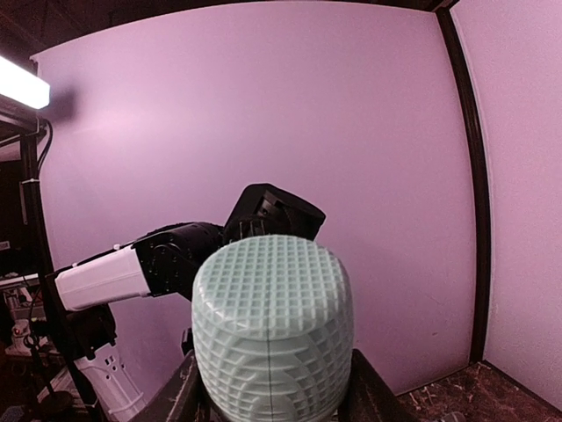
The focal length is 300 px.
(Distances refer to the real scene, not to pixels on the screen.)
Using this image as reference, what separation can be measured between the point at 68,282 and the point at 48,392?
695mm

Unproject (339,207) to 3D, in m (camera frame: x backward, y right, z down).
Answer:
(-0.589, 0.132, -0.010)

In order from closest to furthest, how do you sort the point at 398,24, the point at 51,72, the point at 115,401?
the point at 115,401 → the point at 51,72 → the point at 398,24

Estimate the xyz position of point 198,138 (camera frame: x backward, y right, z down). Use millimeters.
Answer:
(-549, -140, -139)

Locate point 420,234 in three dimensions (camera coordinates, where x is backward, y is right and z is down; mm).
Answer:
(-616, 328, 50)

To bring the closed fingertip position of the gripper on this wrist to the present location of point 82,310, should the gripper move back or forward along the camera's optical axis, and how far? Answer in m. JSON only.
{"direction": "forward", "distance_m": 0.257}

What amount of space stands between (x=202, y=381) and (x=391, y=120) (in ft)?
2.075

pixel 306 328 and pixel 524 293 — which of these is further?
pixel 524 293

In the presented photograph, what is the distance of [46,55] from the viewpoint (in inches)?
19.37

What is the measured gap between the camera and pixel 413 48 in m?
0.588

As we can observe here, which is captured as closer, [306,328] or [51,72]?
[306,328]

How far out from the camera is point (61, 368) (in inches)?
31.01

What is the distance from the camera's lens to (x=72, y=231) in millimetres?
530

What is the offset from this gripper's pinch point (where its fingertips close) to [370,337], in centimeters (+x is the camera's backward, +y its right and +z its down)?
(-52.2, 21.9, 23.0)

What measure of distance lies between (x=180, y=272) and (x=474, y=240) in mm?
704

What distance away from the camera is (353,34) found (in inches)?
22.41

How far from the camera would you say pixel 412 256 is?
0.617 m

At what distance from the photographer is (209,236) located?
289 millimetres

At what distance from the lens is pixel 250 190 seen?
252mm

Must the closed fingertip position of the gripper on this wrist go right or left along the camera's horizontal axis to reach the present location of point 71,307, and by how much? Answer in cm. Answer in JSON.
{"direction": "left", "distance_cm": 26.3}

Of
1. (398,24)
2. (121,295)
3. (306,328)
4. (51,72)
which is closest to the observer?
(306,328)

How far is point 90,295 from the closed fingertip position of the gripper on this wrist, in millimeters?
308

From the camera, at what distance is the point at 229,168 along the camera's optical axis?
560 mm

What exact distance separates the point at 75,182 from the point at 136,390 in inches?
16.40

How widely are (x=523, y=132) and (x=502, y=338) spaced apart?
0.503 m

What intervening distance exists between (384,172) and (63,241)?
69.2 centimetres

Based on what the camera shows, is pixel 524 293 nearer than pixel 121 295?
No
